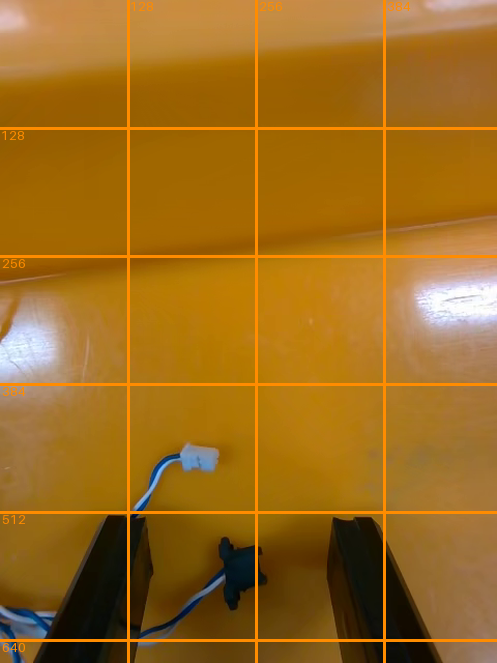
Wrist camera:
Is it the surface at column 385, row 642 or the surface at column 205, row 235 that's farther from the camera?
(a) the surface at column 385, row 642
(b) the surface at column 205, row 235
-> b
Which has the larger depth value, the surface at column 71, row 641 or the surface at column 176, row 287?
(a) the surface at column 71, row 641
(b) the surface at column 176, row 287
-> b
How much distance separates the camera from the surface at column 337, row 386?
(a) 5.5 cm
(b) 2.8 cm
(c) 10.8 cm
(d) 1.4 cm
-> c
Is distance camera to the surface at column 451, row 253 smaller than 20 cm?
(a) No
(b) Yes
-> b
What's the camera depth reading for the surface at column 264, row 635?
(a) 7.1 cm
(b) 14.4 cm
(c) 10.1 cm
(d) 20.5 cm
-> c
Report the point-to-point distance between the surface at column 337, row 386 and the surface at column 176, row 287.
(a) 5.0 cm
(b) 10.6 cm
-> a
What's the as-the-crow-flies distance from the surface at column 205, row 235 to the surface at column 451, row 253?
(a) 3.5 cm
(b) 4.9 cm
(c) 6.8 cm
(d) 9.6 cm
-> c
